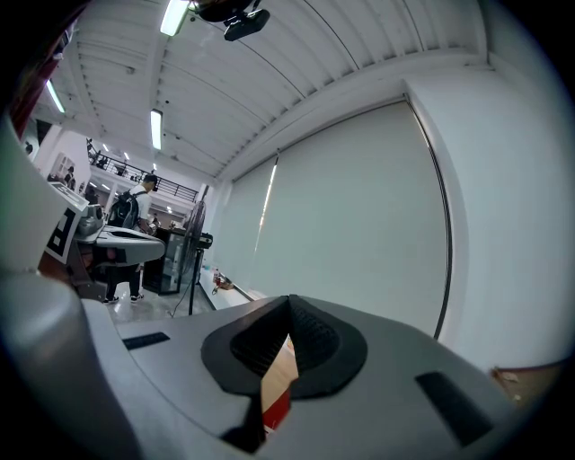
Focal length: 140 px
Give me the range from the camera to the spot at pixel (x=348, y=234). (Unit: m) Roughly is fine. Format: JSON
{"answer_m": 0.9}
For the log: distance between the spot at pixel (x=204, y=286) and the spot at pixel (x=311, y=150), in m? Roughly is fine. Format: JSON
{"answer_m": 2.9}
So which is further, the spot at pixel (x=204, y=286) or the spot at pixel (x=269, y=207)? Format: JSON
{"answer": "spot at pixel (x=204, y=286)"}
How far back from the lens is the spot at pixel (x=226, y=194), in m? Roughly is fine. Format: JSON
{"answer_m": 3.1}
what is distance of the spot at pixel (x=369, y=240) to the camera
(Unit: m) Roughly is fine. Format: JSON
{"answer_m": 0.8}
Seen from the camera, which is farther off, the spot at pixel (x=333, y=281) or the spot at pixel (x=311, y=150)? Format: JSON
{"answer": "spot at pixel (x=311, y=150)"}
